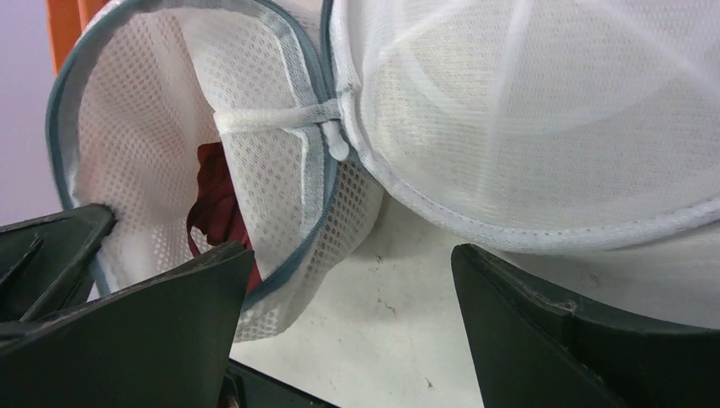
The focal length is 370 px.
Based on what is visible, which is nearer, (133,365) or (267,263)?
(133,365)

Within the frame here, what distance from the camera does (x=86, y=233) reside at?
0.612ft

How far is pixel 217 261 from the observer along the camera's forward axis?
0.389 ft

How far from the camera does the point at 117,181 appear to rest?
0.643 feet

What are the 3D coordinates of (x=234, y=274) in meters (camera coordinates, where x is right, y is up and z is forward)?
(-0.044, -0.025, 0.131)

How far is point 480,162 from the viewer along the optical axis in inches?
4.51

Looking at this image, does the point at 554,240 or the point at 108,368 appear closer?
the point at 108,368

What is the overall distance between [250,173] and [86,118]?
0.109 meters

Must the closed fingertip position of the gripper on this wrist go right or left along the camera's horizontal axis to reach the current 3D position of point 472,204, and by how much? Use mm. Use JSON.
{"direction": "right", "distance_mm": 40}

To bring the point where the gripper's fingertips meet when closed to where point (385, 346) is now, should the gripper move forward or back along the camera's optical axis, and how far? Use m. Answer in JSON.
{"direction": "forward", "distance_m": 0.072}

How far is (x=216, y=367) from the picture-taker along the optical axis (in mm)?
115

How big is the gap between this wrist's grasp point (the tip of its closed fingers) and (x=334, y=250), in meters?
0.008

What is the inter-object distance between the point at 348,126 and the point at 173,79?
12.5cm

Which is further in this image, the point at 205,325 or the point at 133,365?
the point at 205,325

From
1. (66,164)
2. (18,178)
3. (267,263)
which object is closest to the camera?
(267,263)

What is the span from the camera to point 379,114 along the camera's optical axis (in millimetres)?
127

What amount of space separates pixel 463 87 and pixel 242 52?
80 mm

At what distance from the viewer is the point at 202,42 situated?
0.445ft

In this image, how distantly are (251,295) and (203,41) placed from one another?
0.097m

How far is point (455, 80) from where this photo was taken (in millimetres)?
112

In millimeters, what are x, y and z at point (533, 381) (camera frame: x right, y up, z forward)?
(40, -41, 84)

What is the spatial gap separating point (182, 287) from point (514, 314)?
3.35 inches

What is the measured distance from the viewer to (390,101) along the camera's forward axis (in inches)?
4.88

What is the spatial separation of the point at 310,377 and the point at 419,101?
10.08 inches

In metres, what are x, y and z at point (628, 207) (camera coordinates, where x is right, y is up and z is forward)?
(0.075, -0.001, 0.101)

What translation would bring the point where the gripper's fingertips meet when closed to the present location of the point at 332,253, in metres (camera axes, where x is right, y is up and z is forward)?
(-0.007, -0.003, 0.005)

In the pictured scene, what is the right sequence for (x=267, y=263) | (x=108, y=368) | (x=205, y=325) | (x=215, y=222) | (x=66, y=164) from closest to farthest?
1. (x=108, y=368)
2. (x=205, y=325)
3. (x=267, y=263)
4. (x=66, y=164)
5. (x=215, y=222)
